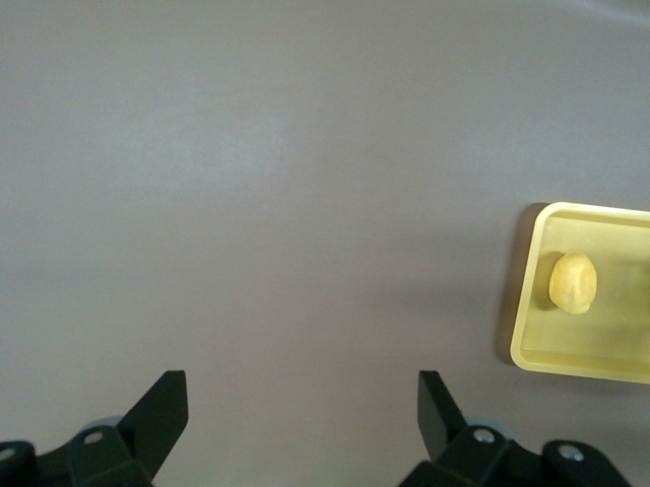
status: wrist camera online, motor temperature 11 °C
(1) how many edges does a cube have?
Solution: a cube has twelve edges.
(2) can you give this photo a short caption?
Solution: a lone potato-like lump awaits the gripper
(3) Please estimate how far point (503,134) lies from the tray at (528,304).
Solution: The distance is about 10.2 inches.
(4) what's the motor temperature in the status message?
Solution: the motor temperature is 11 °C.
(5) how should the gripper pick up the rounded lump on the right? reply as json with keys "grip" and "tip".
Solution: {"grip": "close gently around its narrower sides", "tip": "keep the fingers clear of the raised rim and lift straight up"}
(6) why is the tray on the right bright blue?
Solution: it's not blue, it's yellow
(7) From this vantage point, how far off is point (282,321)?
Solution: Depth: 24.8 inches.
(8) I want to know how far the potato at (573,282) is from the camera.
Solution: 22.4 inches from the camera.
